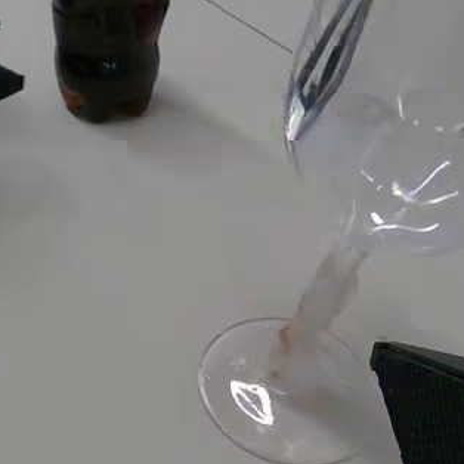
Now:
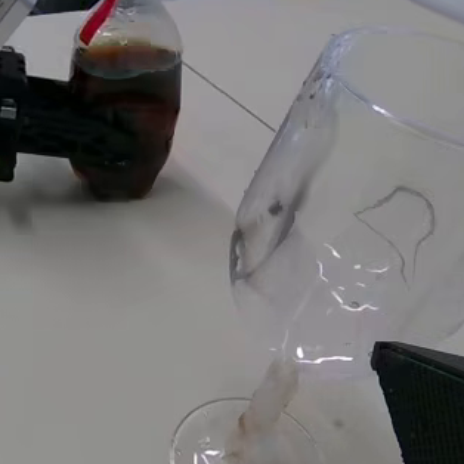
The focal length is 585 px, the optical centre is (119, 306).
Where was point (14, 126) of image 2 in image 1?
moved
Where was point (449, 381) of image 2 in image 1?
on the gripper
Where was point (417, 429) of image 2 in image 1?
on the gripper
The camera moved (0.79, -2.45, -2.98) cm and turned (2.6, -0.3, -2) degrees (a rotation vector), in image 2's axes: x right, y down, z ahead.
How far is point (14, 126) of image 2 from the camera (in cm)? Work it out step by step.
Match in image 1: it moved, so can't triangulate
Depth ≈ 32.2 cm
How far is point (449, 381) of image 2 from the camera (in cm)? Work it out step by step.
Match in image 1: it moves with the camera, so can't triangulate
Depth ≈ 8.1 cm
